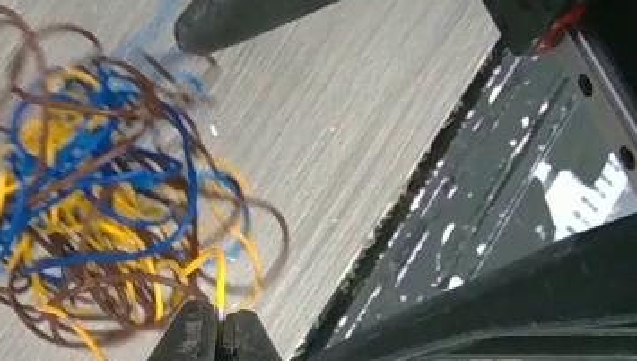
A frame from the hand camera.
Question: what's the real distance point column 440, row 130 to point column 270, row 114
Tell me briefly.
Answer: Just about 11.9 centimeters.

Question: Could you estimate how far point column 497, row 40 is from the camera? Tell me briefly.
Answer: About 51.0 centimeters from the camera.

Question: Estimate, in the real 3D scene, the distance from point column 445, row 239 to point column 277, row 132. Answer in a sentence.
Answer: It's about 13.0 centimeters.

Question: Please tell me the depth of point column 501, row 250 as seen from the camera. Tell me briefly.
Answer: Close to 50.5 centimeters.

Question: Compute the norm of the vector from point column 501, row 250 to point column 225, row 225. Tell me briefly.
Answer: Looks like 18.4 centimeters.

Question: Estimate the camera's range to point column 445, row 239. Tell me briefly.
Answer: Looks like 49.3 centimeters.

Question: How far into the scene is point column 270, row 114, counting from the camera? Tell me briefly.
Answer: About 44.1 centimeters.

